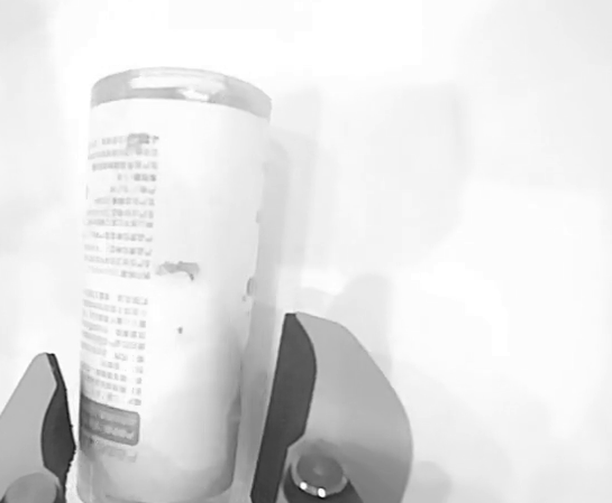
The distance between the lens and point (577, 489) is 5 in.
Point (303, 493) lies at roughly 3 in from the camera.
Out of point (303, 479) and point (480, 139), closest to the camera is point (303, 479).
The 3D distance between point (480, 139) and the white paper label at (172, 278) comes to 3 in.
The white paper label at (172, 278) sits 4 in from the camera.
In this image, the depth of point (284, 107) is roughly 5 in.
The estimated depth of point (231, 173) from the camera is 4 in.
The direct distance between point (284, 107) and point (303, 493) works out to 4 in.
